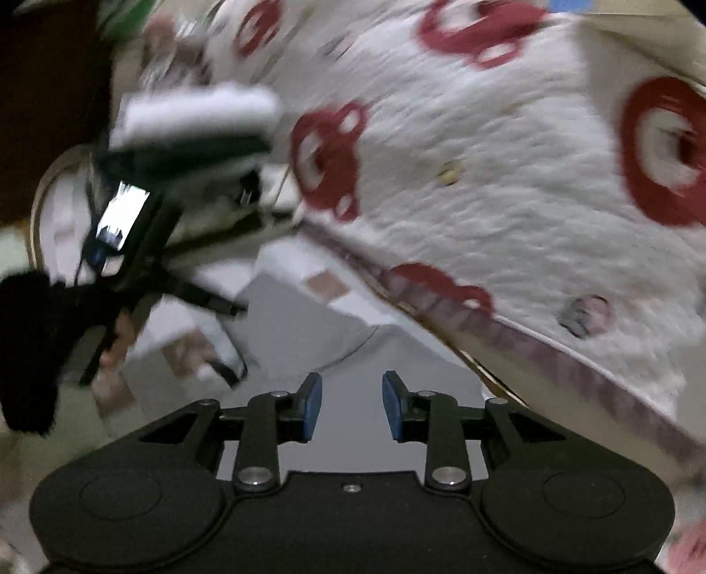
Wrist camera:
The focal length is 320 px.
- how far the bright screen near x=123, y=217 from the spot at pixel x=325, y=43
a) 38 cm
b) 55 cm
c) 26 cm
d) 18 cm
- b
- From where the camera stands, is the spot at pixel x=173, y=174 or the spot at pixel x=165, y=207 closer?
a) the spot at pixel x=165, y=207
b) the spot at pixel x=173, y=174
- a
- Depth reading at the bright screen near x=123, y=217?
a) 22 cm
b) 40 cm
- a
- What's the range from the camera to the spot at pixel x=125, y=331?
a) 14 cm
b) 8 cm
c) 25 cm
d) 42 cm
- c
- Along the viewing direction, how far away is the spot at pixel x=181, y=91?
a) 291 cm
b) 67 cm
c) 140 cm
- b
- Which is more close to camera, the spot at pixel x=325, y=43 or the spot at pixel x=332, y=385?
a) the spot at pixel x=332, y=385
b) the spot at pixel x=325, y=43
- a
